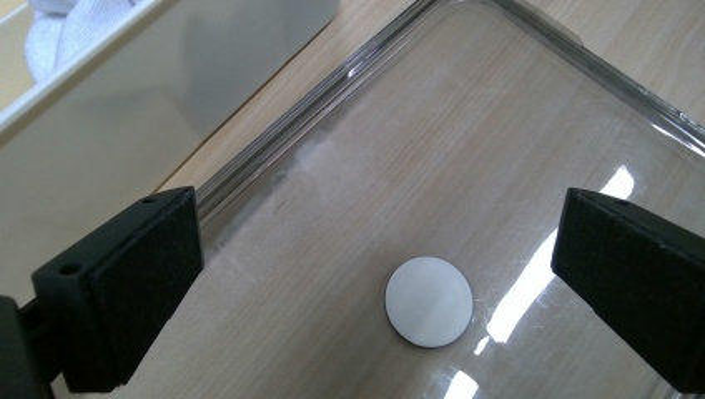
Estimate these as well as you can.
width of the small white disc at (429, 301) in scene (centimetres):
4
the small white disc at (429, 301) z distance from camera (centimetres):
15
